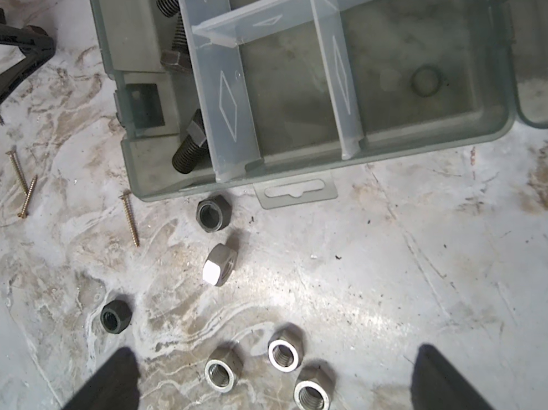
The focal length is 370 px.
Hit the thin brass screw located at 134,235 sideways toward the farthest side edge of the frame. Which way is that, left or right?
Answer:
right
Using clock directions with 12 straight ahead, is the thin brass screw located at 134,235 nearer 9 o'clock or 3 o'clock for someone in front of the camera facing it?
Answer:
3 o'clock
